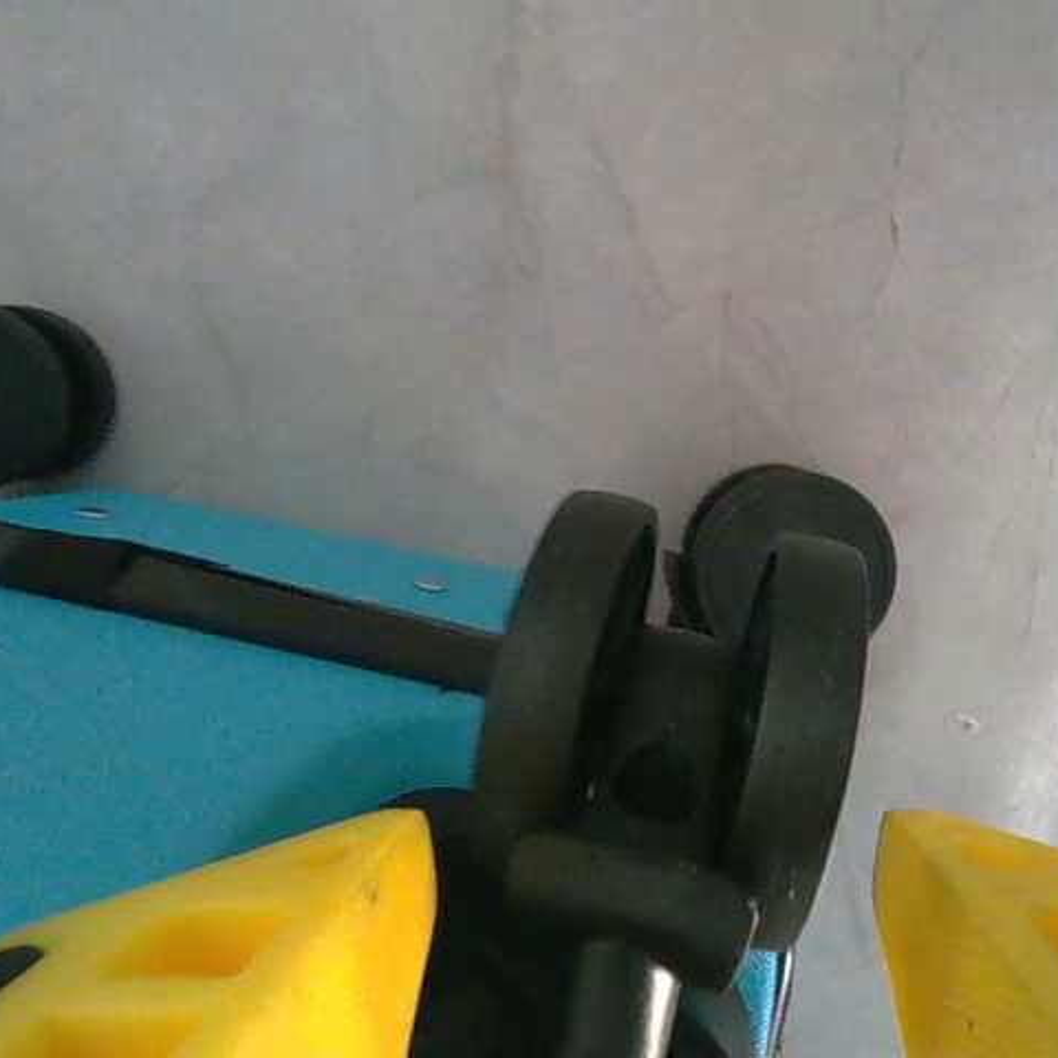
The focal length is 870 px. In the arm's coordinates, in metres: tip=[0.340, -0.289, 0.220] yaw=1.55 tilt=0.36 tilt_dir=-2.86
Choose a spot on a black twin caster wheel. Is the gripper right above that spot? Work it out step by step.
Black twin caster wheel: at (36, 395)
Going straight down, the gripper lands at: (665, 816)
Error right in the picture ≈ -0.202 m
Error up in the picture ≈ 0.058 m
Picture right, in the arm's axes = (cos(yaw), sin(yaw)) = (cos(1.55), sin(1.55)) = (0.021, 1.000)
Picture up, in the arm's axes = (-sin(yaw), cos(yaw)) = (-1.000, 0.021)
Move = error right × picture right + error up × picture up = -0.202 × (0.021, 1.000) + 0.058 × (-1.000, 0.021) = (-0.062, -0.201) m
Target = tip + move = (0.340, -0.289) + (-0.062, -0.201) = (0.278, -0.490) m
Length of the move = √((-0.062)² + (-0.201)²) = 0.210 m
Lined up (within 0.02 m)? 0.210 ≥ 0.02, so no
